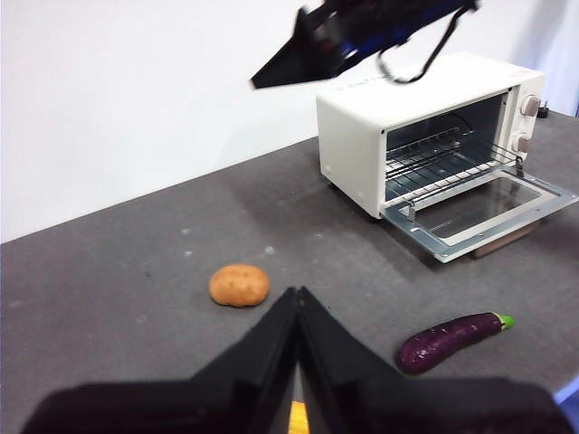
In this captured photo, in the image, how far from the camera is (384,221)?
75.7 centimetres

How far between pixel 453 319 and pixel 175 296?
0.422 m

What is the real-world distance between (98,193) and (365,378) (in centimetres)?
91.6

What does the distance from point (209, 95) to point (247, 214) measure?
28.8 centimetres

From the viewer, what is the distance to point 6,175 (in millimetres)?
777

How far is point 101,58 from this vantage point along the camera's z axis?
2.515 ft

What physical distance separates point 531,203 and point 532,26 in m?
0.913

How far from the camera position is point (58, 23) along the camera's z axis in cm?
71.0

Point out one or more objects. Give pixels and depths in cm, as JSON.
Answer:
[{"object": "potato", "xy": [240, 286], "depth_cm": 59.8}, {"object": "oven", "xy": [412, 96], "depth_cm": 69.4}]

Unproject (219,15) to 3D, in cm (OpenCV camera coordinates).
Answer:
(-15.5, -40.8, 83.4)

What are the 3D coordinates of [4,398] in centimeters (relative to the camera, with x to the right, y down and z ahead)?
(-38.5, 23.9, 53.8)

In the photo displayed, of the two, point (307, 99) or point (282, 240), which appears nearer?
point (282, 240)

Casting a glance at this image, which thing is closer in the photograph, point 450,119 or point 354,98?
point 354,98

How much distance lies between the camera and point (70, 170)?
2.720ft

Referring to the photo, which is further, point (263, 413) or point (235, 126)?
point (235, 126)

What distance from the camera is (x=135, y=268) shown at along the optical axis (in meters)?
0.724

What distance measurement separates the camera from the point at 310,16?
0.426 metres

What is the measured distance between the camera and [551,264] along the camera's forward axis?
630 mm
